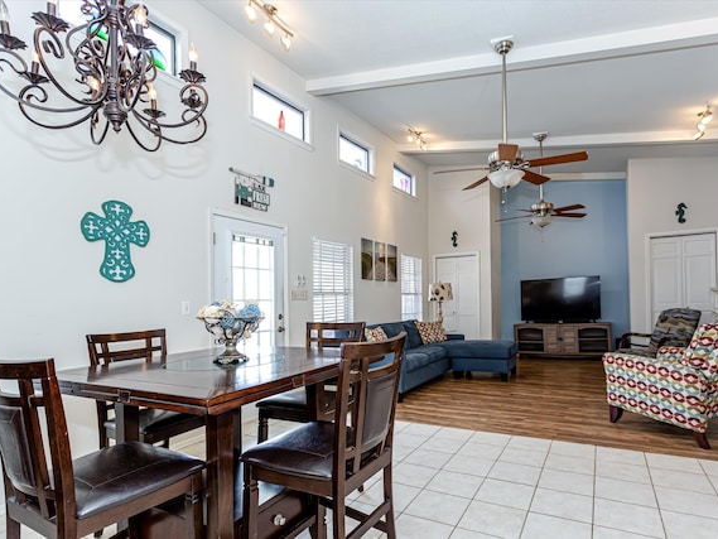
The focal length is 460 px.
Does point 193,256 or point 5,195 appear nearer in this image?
point 5,195

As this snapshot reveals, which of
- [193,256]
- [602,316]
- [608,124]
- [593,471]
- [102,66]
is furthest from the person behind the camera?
[602,316]

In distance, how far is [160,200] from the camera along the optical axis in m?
3.63

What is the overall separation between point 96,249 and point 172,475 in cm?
204

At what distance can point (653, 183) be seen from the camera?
26.3 ft

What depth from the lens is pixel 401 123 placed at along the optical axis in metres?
6.84

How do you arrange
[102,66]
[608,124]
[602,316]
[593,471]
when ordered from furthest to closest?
[602,316] > [608,124] > [593,471] > [102,66]

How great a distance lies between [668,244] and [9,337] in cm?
904

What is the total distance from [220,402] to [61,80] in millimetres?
2570

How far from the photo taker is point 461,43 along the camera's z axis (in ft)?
14.8

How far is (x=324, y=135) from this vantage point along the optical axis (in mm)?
5863

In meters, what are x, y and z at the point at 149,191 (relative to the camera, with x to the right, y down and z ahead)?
(-1.63, -0.61, 3.55)

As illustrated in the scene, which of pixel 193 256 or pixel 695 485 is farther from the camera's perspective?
pixel 193 256

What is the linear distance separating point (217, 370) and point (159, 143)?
2.03 meters

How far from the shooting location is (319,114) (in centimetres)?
577

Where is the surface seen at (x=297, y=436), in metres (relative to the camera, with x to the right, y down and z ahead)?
(-0.29, 0.77, 2.13)

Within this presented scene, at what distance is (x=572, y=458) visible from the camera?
3519mm

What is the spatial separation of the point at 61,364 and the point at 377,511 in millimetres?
2229

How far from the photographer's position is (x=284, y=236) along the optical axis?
5043 mm

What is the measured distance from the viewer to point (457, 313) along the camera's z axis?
9.10 meters

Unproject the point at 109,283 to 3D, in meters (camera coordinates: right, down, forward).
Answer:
(-1.77, 0.10, 3.23)

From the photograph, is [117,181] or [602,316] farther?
[602,316]

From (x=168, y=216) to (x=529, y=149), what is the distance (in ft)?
19.4
